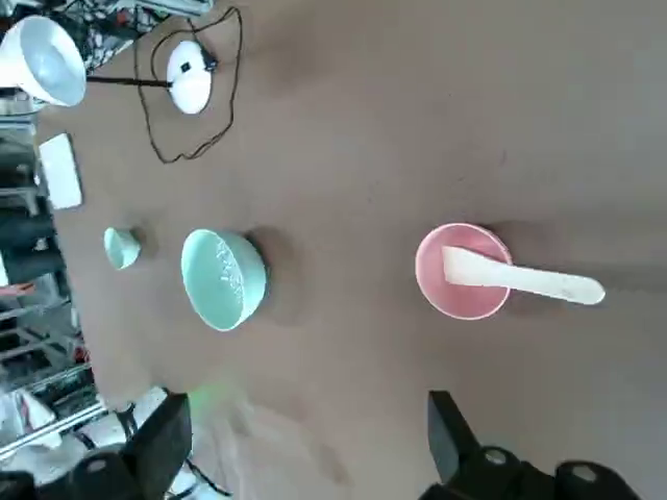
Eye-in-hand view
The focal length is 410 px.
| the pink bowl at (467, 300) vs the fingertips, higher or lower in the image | higher |
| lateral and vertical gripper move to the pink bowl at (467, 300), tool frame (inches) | right by 7 / down by 2 |
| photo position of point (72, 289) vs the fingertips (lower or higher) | higher |
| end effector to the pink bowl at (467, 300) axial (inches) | 14 |
